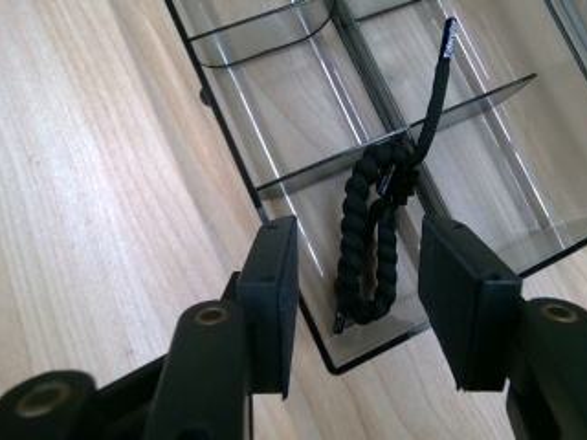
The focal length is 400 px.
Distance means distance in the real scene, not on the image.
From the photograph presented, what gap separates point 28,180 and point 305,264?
11.1 cm

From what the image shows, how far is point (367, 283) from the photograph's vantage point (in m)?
0.156

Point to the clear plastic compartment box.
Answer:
(582, 228)

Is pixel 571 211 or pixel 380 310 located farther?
pixel 571 211

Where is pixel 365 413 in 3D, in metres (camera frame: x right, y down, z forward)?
(0.029, 0.076, 0.154)

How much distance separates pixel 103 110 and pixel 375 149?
109 millimetres

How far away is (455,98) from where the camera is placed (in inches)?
6.88

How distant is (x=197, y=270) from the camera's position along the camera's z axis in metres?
0.158

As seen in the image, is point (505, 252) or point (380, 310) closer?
point (380, 310)

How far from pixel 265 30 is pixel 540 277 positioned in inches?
6.30

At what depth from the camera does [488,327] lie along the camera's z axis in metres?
0.070

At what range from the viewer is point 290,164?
0.166 meters

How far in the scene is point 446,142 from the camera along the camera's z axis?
171mm

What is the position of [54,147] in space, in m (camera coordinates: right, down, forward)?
(-0.093, -0.028, 0.162)

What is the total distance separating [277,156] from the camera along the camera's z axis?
0.546 feet

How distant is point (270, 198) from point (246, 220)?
1.3 centimetres

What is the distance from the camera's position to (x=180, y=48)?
0.171 metres
